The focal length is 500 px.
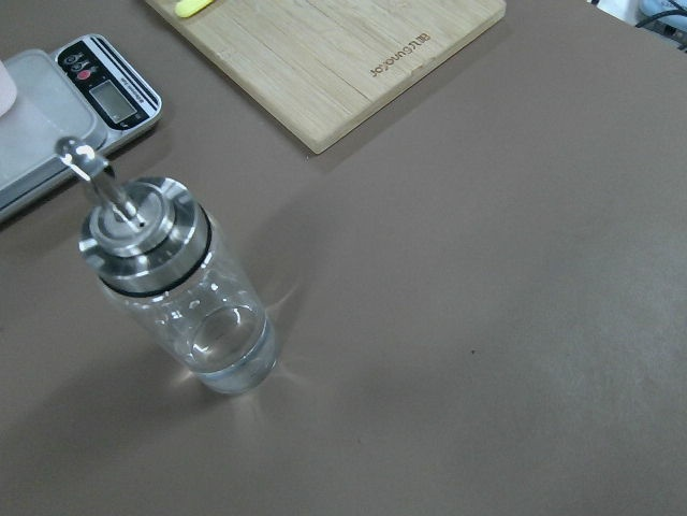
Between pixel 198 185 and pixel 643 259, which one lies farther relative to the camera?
pixel 198 185

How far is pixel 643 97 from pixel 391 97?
0.22 m

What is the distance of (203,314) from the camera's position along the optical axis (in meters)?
0.24

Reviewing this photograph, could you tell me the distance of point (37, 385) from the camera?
1.150ft

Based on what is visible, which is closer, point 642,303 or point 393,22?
point 642,303

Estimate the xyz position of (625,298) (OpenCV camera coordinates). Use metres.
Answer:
(0.196, 0.029, 0.346)

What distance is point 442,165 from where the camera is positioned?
41.1cm

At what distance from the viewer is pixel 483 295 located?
355mm

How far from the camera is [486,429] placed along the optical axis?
31.4 centimetres

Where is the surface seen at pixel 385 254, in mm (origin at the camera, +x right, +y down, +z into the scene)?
(31, -2, 376)

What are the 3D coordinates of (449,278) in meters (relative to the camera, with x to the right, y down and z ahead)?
(0.076, 0.016, 0.363)

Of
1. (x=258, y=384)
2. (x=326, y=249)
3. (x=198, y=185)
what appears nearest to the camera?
(x=258, y=384)

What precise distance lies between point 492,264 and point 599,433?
0.423 feet

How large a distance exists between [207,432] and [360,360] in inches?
4.37

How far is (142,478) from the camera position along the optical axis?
1.037ft

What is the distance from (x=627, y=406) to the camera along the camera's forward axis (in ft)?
1.03

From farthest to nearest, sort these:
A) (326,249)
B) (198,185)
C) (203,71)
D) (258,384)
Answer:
(203,71)
(198,185)
(326,249)
(258,384)

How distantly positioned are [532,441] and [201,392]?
21.8 centimetres

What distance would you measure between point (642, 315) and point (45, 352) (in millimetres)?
424

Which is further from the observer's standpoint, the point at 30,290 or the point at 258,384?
the point at 30,290

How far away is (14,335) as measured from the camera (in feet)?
1.21

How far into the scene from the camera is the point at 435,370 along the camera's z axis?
0.33 metres

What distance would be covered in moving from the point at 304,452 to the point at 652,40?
0.47 metres
